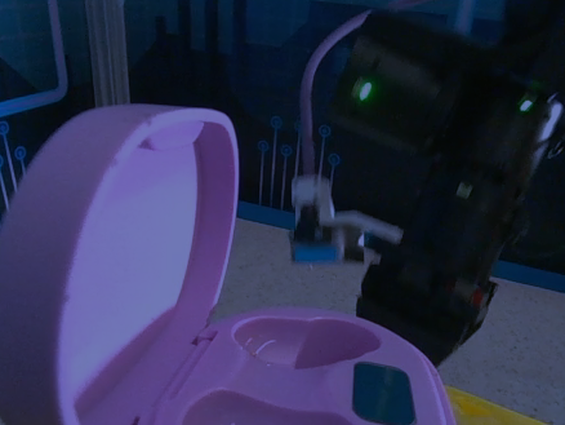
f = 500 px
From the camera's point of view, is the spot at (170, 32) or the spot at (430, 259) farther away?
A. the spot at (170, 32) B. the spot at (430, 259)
A. the spot at (170, 32)
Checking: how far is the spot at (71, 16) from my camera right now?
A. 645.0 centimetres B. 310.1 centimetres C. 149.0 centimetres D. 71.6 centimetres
D. 71.6 centimetres
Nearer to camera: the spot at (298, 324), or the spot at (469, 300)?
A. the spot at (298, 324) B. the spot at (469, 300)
A. the spot at (298, 324)
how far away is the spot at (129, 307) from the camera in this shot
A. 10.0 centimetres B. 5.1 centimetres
A. 10.0 centimetres
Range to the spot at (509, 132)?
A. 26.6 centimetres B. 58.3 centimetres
A. 26.6 centimetres
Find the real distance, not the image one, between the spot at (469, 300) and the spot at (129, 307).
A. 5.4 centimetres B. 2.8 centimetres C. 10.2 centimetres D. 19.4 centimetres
D. 19.4 centimetres
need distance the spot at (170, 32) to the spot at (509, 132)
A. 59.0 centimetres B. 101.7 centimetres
A. 59.0 centimetres
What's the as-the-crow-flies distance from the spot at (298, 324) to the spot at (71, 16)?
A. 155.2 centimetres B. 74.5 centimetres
B. 74.5 centimetres
